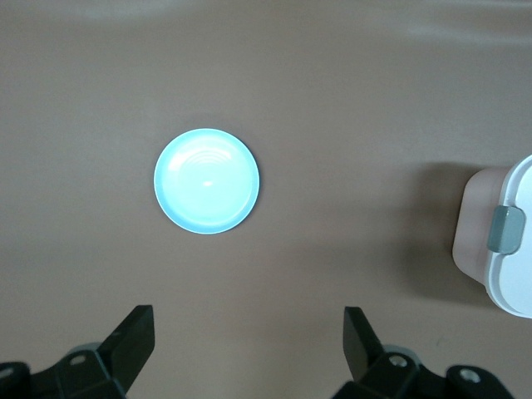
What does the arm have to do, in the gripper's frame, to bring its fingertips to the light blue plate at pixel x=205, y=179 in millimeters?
103 left, then 68 up, then 422 forward

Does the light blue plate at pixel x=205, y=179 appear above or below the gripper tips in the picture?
above

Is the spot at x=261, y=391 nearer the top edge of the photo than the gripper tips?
no

